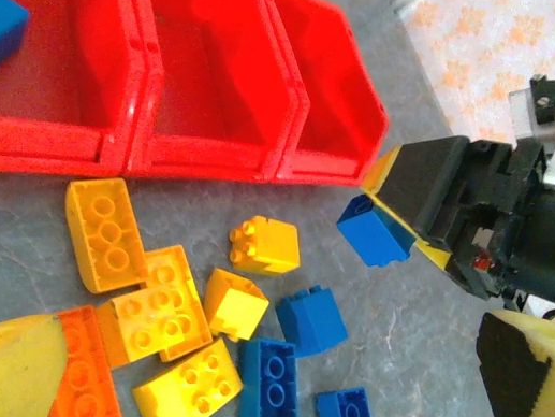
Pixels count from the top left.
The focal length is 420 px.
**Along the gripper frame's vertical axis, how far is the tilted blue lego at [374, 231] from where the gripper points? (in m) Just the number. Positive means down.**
0.07

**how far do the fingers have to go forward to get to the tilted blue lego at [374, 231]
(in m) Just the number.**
0.15

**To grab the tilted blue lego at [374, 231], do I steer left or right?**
right

